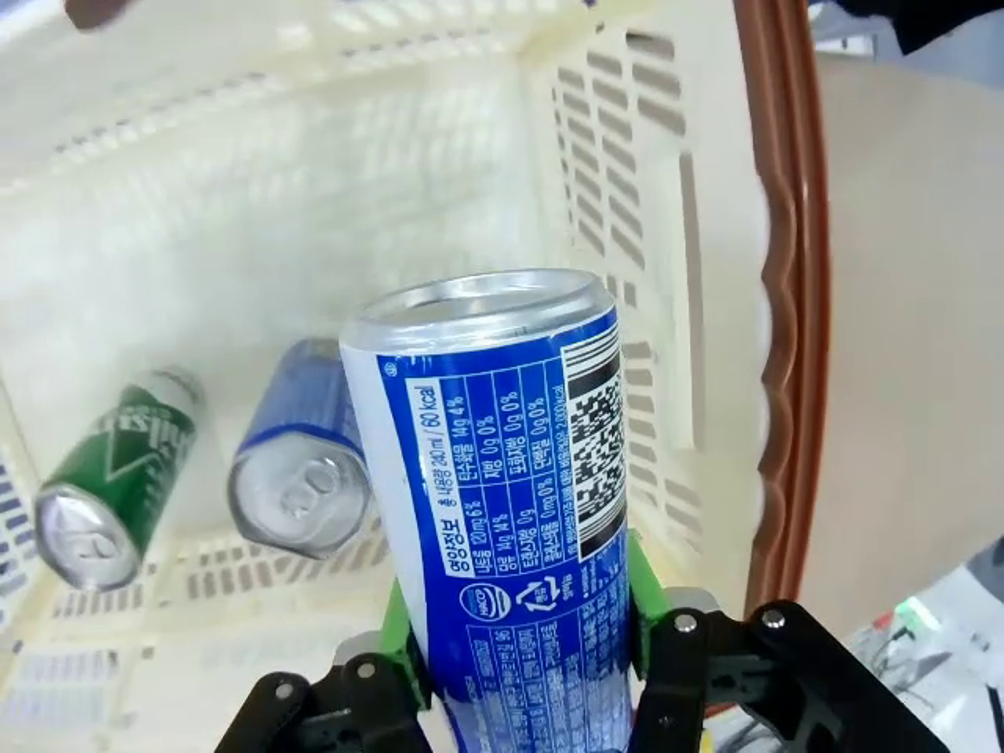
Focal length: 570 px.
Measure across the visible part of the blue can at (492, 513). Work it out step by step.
Physical size ≈ 4.4 cm
Endpoints: (383, 518), (624, 508)
Apparent size = √((624 - 383)² + (518 - 508)²) = 241 px
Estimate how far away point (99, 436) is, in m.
0.194
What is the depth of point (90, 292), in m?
0.247
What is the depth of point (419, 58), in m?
0.235
